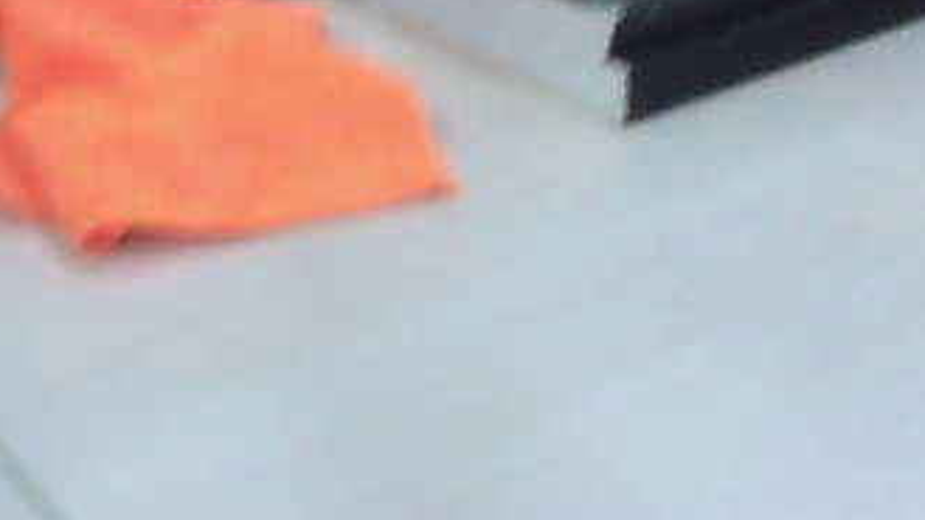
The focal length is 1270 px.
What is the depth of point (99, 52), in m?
0.535
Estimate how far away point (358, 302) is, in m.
0.461
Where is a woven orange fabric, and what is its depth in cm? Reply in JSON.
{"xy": [172, 111], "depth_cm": 52.3}
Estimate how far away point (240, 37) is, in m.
0.558
